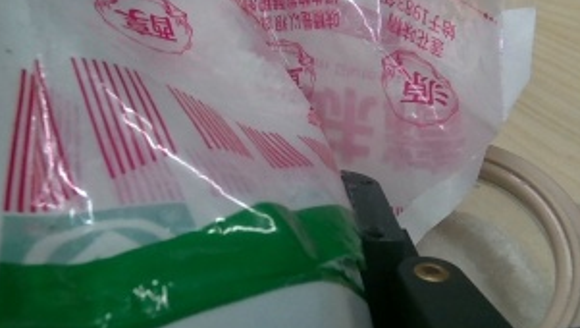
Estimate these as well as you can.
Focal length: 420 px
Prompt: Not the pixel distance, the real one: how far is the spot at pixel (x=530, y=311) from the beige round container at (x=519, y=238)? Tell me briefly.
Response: About 36 mm.

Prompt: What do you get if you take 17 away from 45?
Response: You get 28.

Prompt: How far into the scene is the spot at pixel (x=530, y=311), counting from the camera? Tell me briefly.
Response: Its depth is about 179 mm.

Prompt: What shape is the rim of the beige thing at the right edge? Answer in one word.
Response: Round

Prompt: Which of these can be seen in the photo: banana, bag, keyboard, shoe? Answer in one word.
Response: Bag

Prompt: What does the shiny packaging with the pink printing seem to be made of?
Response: It seems to be made of thin plastic.

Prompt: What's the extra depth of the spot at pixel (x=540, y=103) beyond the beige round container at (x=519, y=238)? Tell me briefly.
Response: 39 mm, approximately.

